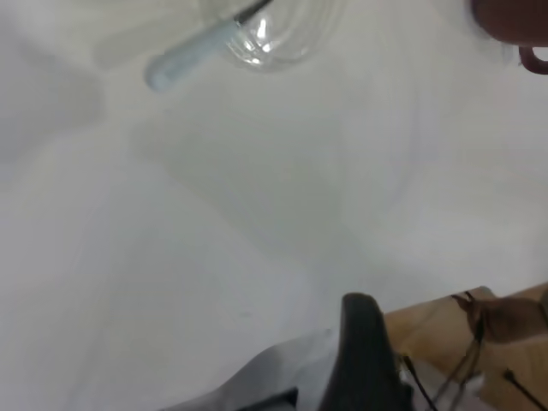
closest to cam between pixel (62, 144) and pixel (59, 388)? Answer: pixel (62, 144)
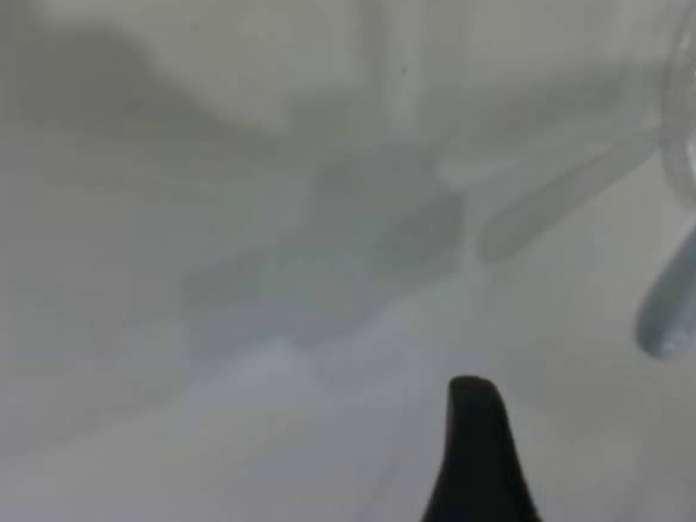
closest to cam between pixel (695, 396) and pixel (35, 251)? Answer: pixel (35, 251)
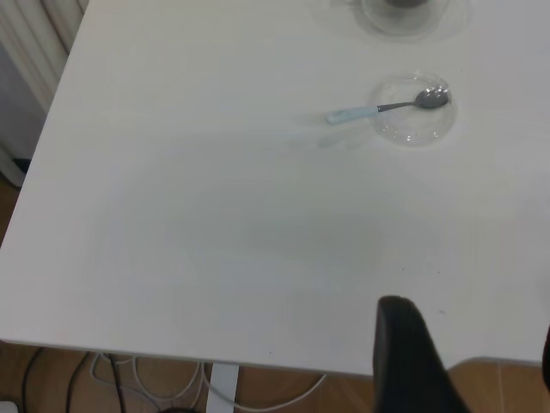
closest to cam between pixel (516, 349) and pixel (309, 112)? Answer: pixel (516, 349)
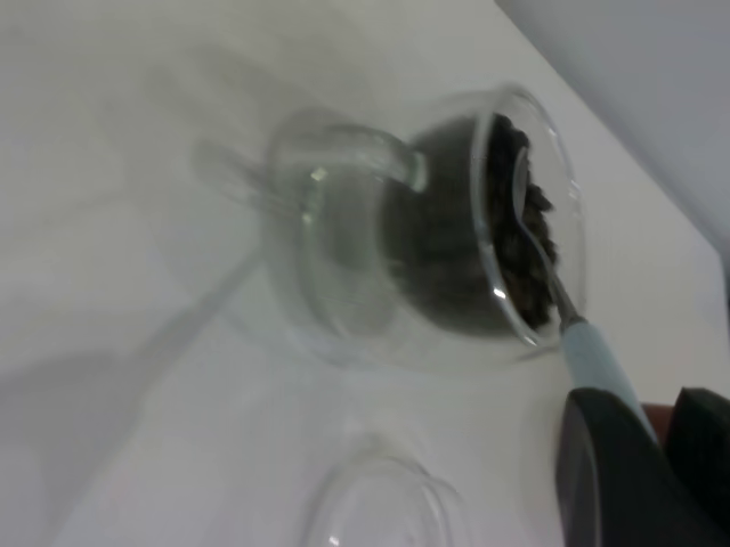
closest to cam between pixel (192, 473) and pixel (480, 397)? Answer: pixel (192, 473)
